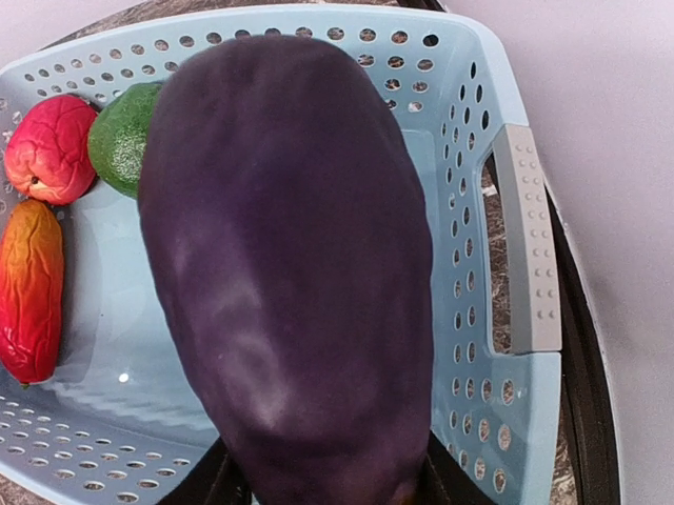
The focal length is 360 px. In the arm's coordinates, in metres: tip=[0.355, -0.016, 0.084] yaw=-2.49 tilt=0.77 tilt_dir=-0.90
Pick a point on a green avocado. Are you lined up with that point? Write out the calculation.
Green avocado: at (118, 134)
Going straight down, the gripper lands at: (328, 436)
Offset right in the image: about -0.100 m
Offset up in the image: about 0.119 m
Image right, in the arm's axes = (cos(yaw), sin(yaw)) = (cos(-2.49), sin(-2.49)) = (-0.795, -0.606)
Image up, in the arm's axes = (-sin(yaw), cos(yaw)) = (0.606, -0.795)
Move = offset right * image right + offset up * image up = -0.100 * (-0.795, -0.606) + 0.119 * (0.606, -0.795) = (0.152, -0.034) m
Goal = tip + move = (0.355, -0.016) + (0.152, -0.034) = (0.507, -0.050) m
Distance to move = sqrt(0.152^2 + (-0.034)^2) = 0.156 m
Lined up (within 0.02 m)? 0.156 >= 0.02, so no
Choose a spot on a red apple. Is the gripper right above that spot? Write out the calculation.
Red apple: at (47, 165)
Going straight down, the gripper lands at: (328, 436)
Offset right in the image: about -0.154 m
Offset up in the image: about 0.114 m
Image right, in the arm's axes = (cos(yaw), sin(yaw)) = (cos(-2.49), sin(-2.49)) = (-0.795, -0.606)
Image up, in the arm's axes = (-sin(yaw), cos(yaw)) = (0.606, -0.795)
Move = offset right * image right + offset up * image up = -0.154 * (-0.795, -0.606) + 0.114 * (0.606, -0.795) = (0.192, 0.003) m
Goal = tip + move = (0.355, -0.016) + (0.192, 0.003) = (0.547, -0.013) m
Distance to move = sqrt(0.192^2 + 0.003^2) = 0.192 m
Lined up (within 0.02 m)? 0.192 >= 0.02, so no
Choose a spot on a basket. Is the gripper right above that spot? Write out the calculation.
Basket: at (113, 431)
Going straight down, the gripper lands at: (328, 436)
Offset right in the image: about -0.116 m
Offset up in the image: about -0.022 m
Image right, in the arm's axes = (cos(yaw), sin(yaw)) = (cos(-2.49), sin(-2.49)) = (-0.795, -0.606)
Image up, in the arm's axes = (-sin(yaw), cos(yaw)) = (0.606, -0.795)
Move = offset right * image right + offset up * image up = -0.116 * (-0.795, -0.606) + (-0.022) * (0.606, -0.795) = (0.079, 0.088) m
Goal = tip + move = (0.355, -0.016) + (0.079, 0.088) = (0.434, 0.072) m
Distance to move = sqrt(0.079^2 + 0.088^2) = 0.118 m
Lined up (within 0.02 m)? 0.118 >= 0.02, so no
